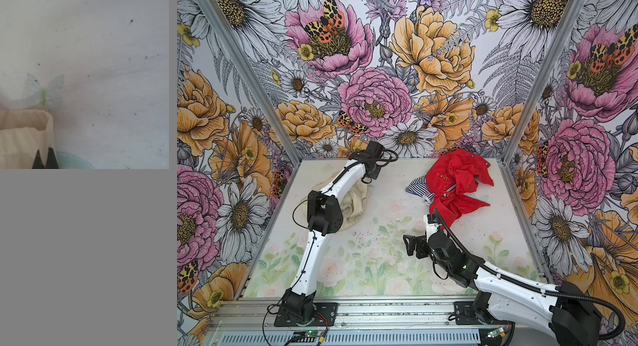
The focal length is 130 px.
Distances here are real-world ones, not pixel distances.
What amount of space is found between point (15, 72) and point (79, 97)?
0.243 feet

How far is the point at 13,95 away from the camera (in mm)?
132

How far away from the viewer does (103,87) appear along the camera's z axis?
12.1cm

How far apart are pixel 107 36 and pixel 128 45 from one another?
1.7 centimetres

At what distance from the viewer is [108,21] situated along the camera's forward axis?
11.8 centimetres

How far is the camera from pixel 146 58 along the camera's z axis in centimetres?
11.6

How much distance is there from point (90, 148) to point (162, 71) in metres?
0.08

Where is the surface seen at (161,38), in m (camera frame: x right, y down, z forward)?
(0.052, -0.031, 0.115)

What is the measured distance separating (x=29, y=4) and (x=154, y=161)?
0.17 meters

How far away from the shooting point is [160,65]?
0.12 metres

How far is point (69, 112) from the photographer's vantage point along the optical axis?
12.5cm

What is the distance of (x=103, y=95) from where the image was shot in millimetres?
121

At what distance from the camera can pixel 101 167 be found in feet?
0.41

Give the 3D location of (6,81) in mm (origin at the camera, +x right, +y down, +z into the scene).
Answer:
(-88, -2, 133)

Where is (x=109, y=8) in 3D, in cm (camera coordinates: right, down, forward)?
(1.9, -5.8, 11.7)

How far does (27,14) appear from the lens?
0.13m

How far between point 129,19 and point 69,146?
0.370 ft
